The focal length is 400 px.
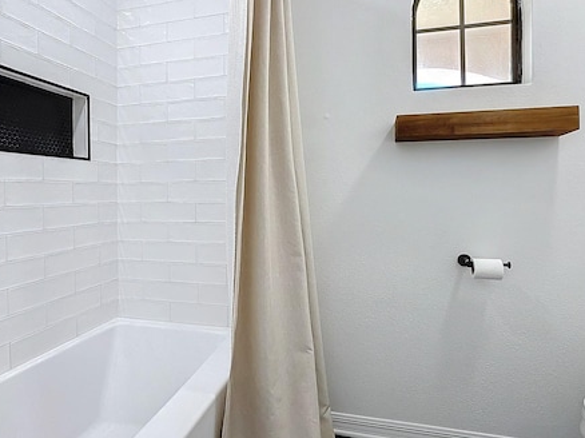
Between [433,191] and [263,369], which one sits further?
[433,191]

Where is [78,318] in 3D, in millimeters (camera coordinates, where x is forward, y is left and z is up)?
(1757, 945, -433)

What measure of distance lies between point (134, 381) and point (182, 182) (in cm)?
94

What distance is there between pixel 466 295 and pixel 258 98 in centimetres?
117

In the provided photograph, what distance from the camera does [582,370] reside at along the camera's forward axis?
1639 mm

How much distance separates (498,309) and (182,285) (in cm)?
140

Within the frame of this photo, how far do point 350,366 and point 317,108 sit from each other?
3.82ft

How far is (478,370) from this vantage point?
5.65 ft

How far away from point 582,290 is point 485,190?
520mm

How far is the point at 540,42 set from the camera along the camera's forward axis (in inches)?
61.4

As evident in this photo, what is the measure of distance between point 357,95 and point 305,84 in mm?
241

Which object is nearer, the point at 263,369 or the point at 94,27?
the point at 263,369

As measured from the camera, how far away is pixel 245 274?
4.35 feet

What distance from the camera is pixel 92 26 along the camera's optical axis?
5.74 ft

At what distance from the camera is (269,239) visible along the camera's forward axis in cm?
132

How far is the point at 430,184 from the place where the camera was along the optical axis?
1699 mm

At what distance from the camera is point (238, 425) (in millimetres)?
1375

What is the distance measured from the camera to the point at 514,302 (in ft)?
5.48

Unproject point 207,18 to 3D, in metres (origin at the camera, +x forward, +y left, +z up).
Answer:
(1.80, 0.40, 0.95)

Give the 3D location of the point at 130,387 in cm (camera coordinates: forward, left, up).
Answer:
(186, 75, -77)
